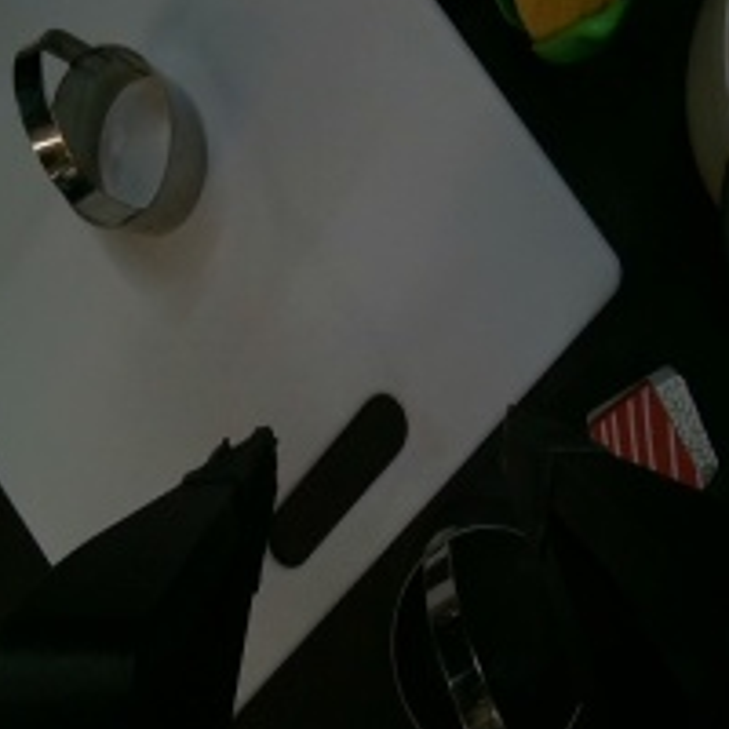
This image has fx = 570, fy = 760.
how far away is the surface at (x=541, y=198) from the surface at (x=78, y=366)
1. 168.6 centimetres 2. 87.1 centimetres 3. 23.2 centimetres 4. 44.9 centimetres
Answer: 3
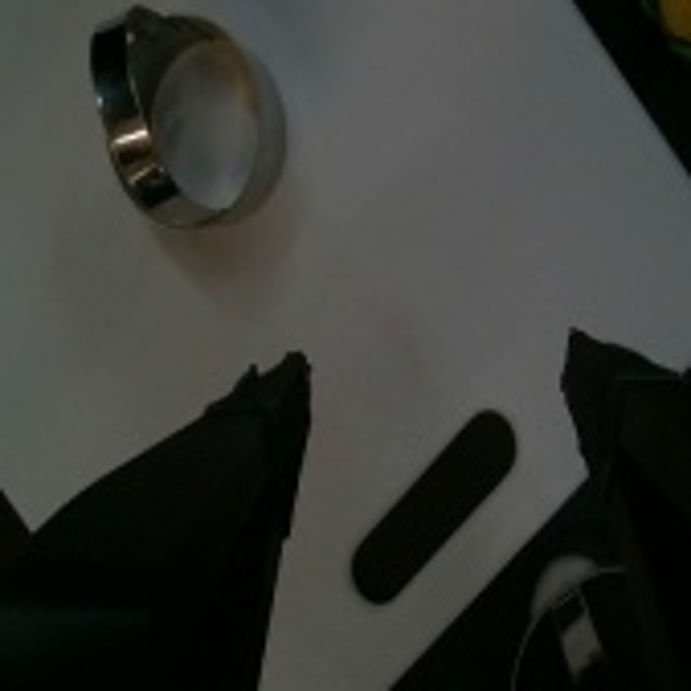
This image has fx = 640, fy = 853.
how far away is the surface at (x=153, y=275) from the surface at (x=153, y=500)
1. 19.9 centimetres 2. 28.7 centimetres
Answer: 1
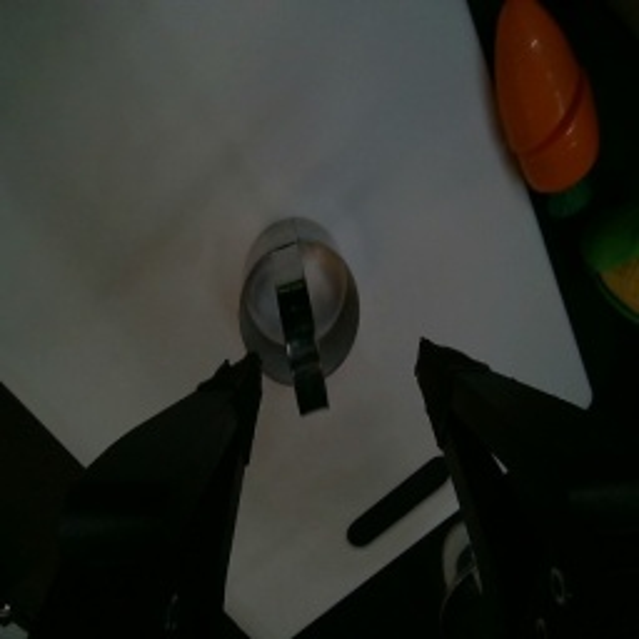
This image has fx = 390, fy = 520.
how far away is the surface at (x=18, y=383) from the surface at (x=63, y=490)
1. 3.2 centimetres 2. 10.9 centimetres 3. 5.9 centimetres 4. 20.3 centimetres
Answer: 3
